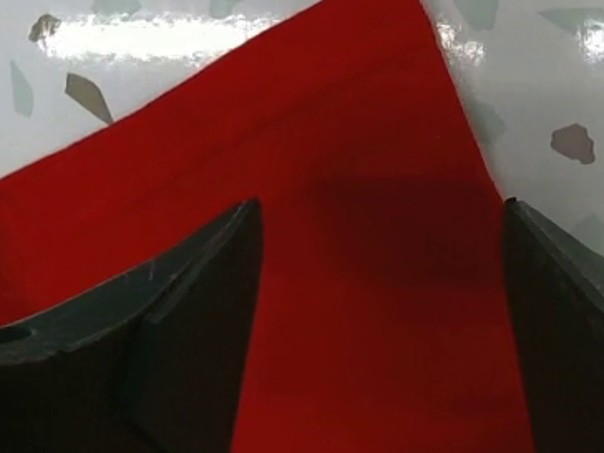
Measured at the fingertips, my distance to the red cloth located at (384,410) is 2.3 in.
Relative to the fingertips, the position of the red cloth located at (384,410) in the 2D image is lower.
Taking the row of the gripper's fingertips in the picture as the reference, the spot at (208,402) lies below it.
